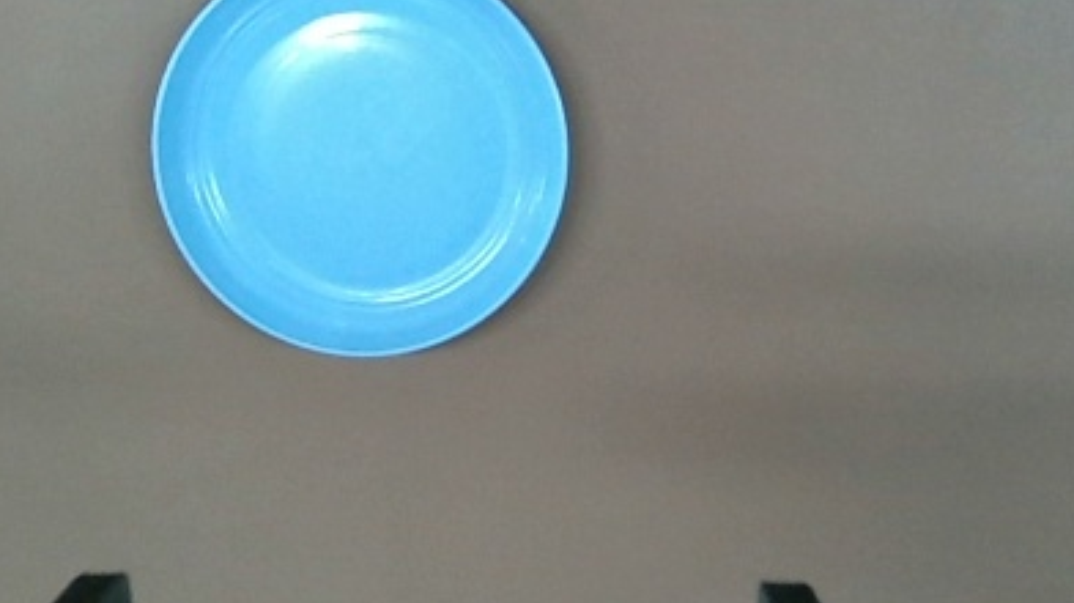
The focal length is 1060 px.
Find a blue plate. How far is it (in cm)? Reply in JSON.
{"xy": [357, 119], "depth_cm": 52.1}
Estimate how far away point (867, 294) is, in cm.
54.1
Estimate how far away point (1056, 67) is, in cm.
52.2
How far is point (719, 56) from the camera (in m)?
0.52
